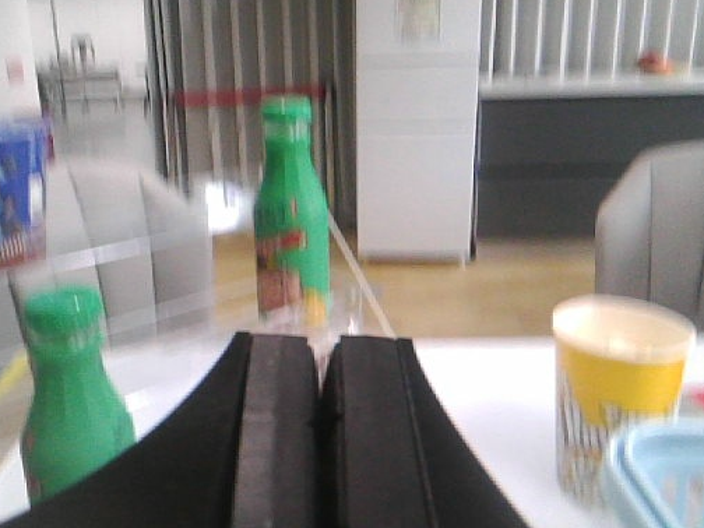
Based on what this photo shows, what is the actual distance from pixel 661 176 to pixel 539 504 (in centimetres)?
126.5

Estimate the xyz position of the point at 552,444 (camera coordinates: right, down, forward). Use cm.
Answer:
(21.9, 19.7, 77.5)

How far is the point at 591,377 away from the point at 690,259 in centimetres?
130.9

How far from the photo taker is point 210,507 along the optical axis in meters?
0.072

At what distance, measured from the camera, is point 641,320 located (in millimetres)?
668

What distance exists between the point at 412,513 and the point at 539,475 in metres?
0.701

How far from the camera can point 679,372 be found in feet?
1.999

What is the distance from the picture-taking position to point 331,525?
7.6 cm

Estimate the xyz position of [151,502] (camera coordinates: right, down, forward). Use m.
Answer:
(-0.021, 0.025, 0.072)

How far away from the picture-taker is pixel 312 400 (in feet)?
0.321

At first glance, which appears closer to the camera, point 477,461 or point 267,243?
point 477,461

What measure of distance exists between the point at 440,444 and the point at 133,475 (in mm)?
37

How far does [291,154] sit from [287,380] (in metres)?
0.457

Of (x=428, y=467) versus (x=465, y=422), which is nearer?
(x=428, y=467)

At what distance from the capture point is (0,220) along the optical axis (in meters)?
0.475

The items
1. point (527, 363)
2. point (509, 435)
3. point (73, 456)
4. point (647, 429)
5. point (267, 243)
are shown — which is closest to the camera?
point (73, 456)

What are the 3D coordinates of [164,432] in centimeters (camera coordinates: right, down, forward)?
(-2.3, 2.1, 8.6)

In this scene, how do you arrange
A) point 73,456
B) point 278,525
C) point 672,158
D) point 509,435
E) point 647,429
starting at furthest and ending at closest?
point 672,158 → point 509,435 → point 647,429 → point 73,456 → point 278,525

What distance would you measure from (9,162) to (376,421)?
454 mm

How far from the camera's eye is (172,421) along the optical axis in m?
0.089

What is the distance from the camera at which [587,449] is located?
2.137 feet

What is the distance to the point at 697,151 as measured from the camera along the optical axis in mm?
1697

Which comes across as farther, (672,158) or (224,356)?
(672,158)
